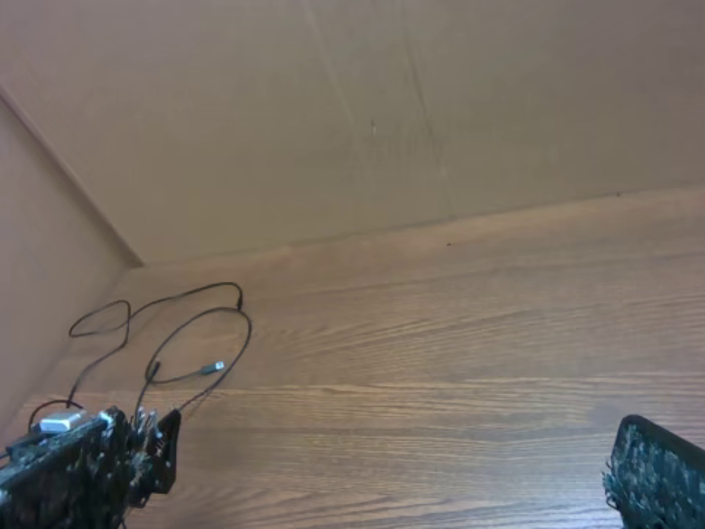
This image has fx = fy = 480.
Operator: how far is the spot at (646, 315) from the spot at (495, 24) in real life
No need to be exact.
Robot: 47 centimetres
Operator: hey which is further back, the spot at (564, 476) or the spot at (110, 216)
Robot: the spot at (110, 216)
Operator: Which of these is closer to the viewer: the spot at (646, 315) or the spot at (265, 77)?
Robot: the spot at (646, 315)
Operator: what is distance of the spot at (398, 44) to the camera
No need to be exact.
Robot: 74 centimetres
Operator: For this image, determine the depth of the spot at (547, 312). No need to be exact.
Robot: 69 centimetres
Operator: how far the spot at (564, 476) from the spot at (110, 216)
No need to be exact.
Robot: 111 centimetres
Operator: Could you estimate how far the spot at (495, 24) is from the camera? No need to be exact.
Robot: 69 centimetres
